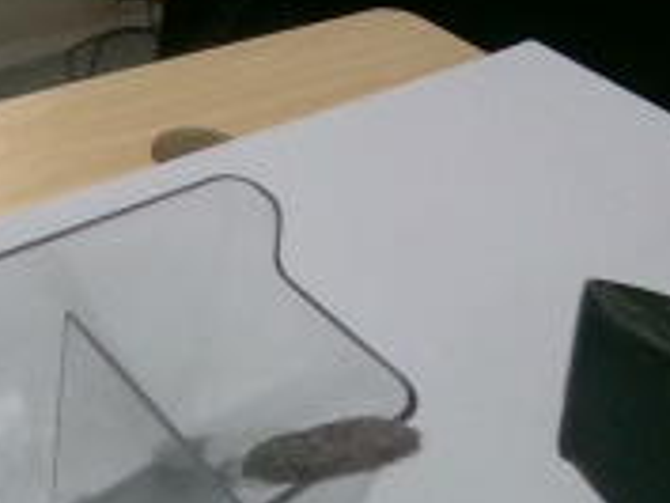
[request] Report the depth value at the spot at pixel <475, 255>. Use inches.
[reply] 13.9in
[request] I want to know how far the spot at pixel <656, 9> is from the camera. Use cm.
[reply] 97.8cm
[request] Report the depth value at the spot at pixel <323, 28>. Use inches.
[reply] 21.2in
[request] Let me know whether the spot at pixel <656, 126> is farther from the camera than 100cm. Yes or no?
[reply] no
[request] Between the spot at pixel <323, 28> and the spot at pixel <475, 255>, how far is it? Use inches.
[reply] 9.6in
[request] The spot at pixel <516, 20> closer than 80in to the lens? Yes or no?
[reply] yes
